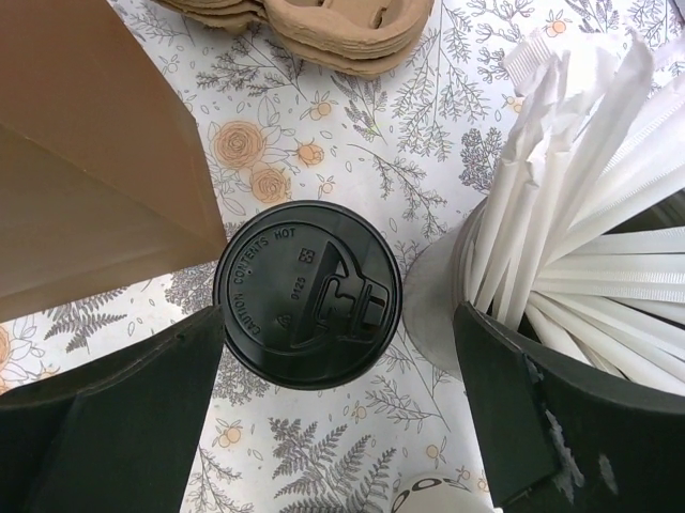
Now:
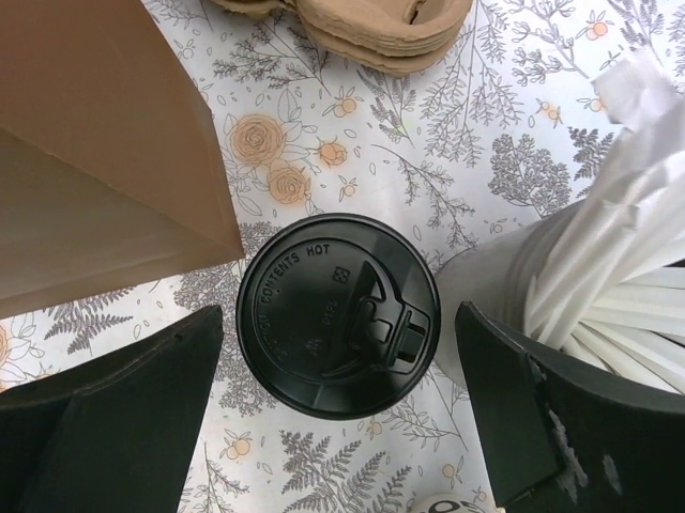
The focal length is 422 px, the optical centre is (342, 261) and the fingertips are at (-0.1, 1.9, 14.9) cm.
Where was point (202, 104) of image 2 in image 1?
[186, 113]
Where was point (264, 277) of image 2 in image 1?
[236, 260]
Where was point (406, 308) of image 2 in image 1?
[366, 282]
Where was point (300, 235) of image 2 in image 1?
[268, 221]
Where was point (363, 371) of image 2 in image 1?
[330, 342]
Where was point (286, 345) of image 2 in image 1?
[258, 321]
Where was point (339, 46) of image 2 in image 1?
[309, 53]
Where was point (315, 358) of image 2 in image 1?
[285, 332]
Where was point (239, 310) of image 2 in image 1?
[215, 292]
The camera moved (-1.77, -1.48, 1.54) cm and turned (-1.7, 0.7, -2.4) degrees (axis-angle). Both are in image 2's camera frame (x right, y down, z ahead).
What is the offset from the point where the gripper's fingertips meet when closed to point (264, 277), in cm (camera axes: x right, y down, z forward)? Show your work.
Match in image 1: (236, 260)
Lens distortion: small
With the camera's turn undone = (236, 260) rotated by (1.7, -0.7, 2.4) degrees = (231, 243)
Disparity in y = 243 - 277 = -34 px
Pixels from centre = 243 - 261 = -18 px
Depth = (focal length × move down - pixels from centre × move ahead) / disparity = (422 × (-1.48) - (-18) × 1.54) / (-34) = (-624.56 - (-27.72)) / (-34) = -596.84 / (-34) = 17.6 cm
Right of the camera = (x - centre x) × depth / focal length = (264 - 342) × 17.6 / 422 = -3.3 cm
Down from the camera = (y - centre y) × depth / focal length = (277 - 261) × 17.6 / 422 = 0.7 cm
From the fingertips = (right, down, depth) - fingertips = (-3.3, 0.7, 17.6) - (-0.1, 1.9, 14.9) = (-3.2, -1.2, 2.7) cm
Between the fingers? no
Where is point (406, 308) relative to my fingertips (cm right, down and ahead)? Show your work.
Match in image 1: (366, 282)
Lens distortion: small
With the camera's turn undone = (366, 282) rotated by (1.7, -0.7, 2.4) degrees = (360, 270)
Disparity in x = 360 - 406 = -46 px
Pixels from centre = 360 - 342 = 18 px
Depth = (focal length × move right - pixels from centre × move ahead) / disparity = (422 × (-1.77) - 18 × 1.54) / (-46) = (-746.94 - 27.72) / (-46) = -774.66 / (-46) = 16.8 cm
Right of the camera = (x - centre x) × depth / focal length = (406 - 342) × 16.8 / 422 = 2.5 cm
Down from the camera = (y - centre y) × depth / focal length = (308 - 261) × 16.8 / 422 = 1.9 cm
From the fingertips = (right, down, depth) - fingertips = (2.5, 1.9, 16.8) - (-0.1, 1.9, 14.9) = (2.6, 0.0, 1.9) cm
Between the fingers? maybe
